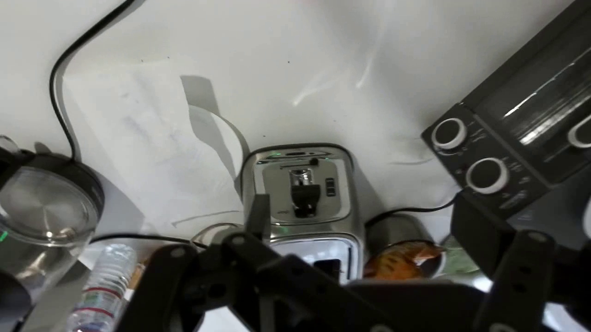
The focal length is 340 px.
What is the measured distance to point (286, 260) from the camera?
0.319ft

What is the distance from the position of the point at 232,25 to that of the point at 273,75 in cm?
8.3

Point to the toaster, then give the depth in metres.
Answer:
(279, 189), 0.469 metres

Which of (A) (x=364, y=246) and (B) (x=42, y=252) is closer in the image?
(A) (x=364, y=246)

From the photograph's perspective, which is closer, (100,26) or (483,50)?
(100,26)

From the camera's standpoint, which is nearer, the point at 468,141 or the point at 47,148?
the point at 468,141

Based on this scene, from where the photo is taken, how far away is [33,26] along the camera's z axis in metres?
0.409

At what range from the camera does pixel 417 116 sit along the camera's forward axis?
522 millimetres

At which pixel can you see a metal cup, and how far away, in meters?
(397,231), 0.603 meters

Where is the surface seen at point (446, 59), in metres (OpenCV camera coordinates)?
(0.208, -0.152, 0.473)

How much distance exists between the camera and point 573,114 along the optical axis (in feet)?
1.229

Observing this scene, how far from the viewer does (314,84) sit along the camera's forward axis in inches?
18.93

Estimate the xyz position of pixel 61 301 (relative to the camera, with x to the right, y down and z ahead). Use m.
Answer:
(-0.455, 0.259, 0.653)

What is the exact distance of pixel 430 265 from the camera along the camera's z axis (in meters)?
0.555

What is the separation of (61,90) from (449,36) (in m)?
0.527

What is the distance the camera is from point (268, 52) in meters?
0.449

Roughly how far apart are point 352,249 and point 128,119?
1.173 feet

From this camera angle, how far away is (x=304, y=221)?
0.419 metres

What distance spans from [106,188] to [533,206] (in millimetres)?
595
